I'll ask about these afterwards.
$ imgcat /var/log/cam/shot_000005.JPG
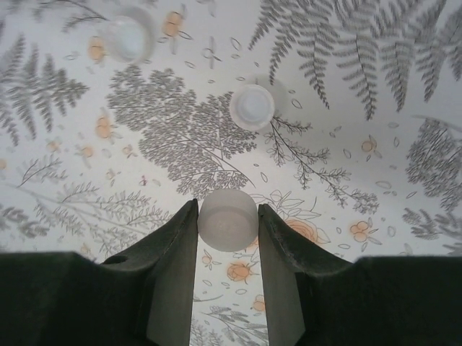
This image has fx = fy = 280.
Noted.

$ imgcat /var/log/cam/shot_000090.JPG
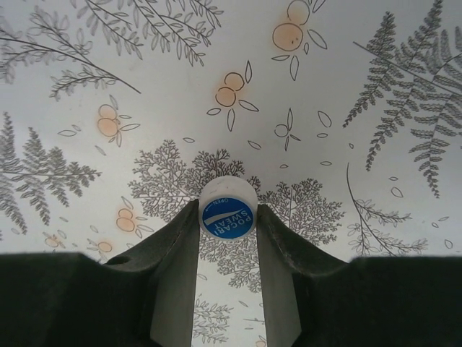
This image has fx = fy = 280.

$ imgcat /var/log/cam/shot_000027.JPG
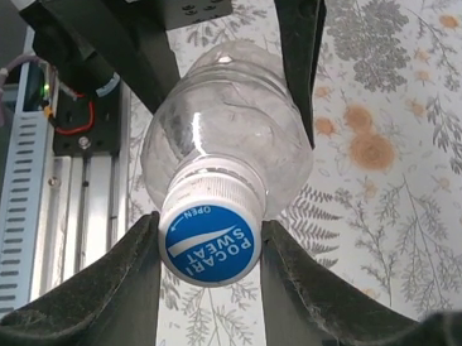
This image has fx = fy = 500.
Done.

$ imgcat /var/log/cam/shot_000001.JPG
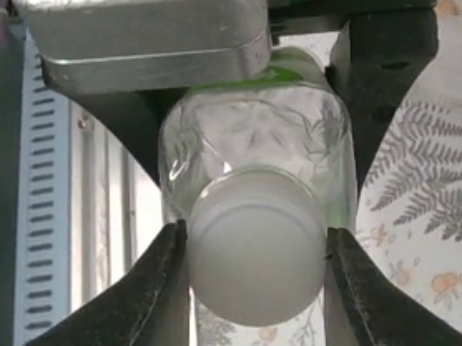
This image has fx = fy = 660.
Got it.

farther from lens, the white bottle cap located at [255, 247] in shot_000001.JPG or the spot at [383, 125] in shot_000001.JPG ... the spot at [383, 125] in shot_000001.JPG
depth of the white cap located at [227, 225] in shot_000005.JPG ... 140 mm
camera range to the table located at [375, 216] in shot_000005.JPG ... 215 mm
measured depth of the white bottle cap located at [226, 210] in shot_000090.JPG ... 135 mm
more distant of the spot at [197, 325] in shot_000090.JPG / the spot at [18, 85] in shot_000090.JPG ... the spot at [197, 325] in shot_000090.JPG
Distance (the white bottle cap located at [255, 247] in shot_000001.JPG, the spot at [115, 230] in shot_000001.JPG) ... 346 mm
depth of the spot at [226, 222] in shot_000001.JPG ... 143 mm
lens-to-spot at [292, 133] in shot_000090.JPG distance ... 140 mm
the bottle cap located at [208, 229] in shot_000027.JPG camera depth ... 134 mm
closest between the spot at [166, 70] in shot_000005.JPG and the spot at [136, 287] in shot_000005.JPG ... the spot at [136, 287] in shot_000005.JPG
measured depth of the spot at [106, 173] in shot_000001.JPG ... 495 mm
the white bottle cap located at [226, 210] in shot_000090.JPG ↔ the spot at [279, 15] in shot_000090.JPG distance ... 88 mm
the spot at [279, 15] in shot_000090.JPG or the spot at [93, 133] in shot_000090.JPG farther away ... the spot at [93, 133] in shot_000090.JPG
